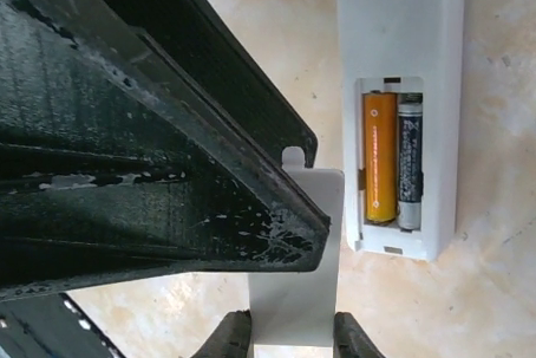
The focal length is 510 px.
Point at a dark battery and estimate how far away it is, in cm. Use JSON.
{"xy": [409, 106], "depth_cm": 16.2}
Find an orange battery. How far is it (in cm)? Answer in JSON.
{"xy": [378, 102], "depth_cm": 16.5}
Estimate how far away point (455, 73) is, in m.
0.161
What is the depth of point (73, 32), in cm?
7.3
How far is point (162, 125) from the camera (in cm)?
8.7
